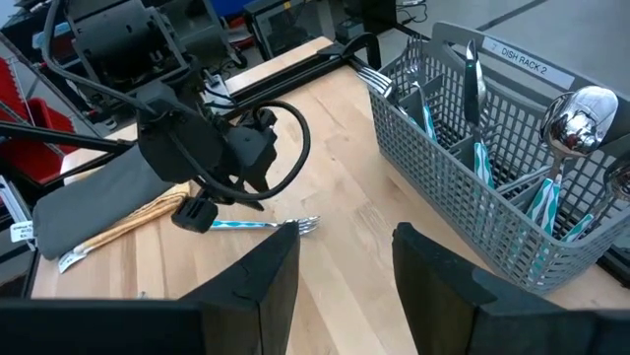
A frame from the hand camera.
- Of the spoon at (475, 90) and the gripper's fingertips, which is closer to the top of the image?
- The spoon at (475, 90) is nearer the top of the image than the gripper's fingertips.
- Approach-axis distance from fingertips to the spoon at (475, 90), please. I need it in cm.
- Around 26.7 cm forward.
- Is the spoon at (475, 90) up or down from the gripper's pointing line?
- You'd move up.
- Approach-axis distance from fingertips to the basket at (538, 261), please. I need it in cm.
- Around 14.4 cm forward.
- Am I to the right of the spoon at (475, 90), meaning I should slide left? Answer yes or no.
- no
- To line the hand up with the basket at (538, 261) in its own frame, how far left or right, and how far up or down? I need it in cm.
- You'd move 18.9 cm right and 11.3 cm down.
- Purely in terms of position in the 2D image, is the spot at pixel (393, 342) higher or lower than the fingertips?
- The spot at pixel (393, 342) is lower in the 2D image.
